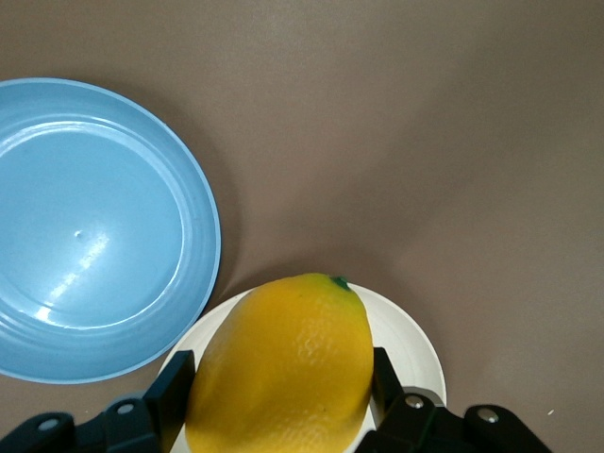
Point to the lemon.
column 283, row 368
